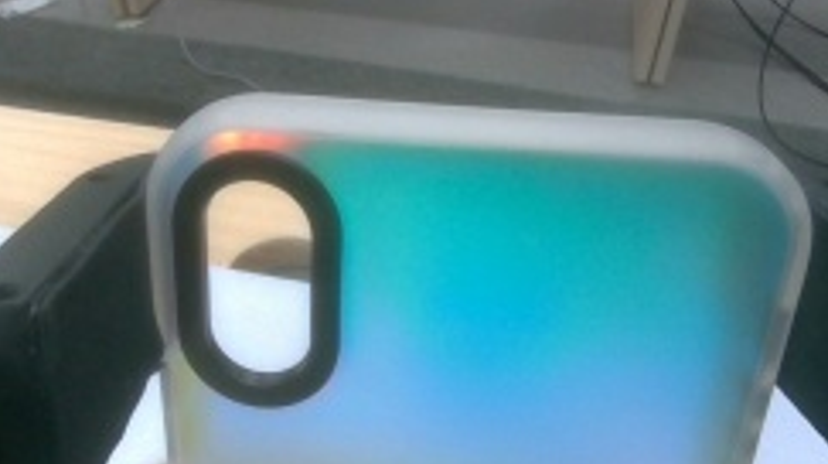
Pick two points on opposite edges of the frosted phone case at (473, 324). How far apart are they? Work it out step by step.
Actual span ≈ 6.9 cm
Edge pixels: (161, 324), (788, 324)
Span in pixels = 788 - 161 = 627 px
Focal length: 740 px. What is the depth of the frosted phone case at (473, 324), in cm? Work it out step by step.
Distance from the camera = focal length * actual span / span in pixels = 740 * 6.9 / 627 = 8.1 cm
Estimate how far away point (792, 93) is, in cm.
154.0
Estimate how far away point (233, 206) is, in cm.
33.0
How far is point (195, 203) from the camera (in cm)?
7.8
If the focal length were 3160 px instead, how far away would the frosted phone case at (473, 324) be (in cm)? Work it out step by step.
Distance from the camera = focal length * actual span / span in pixels = 3160 * 6.9 / 627 = 34.8 cm
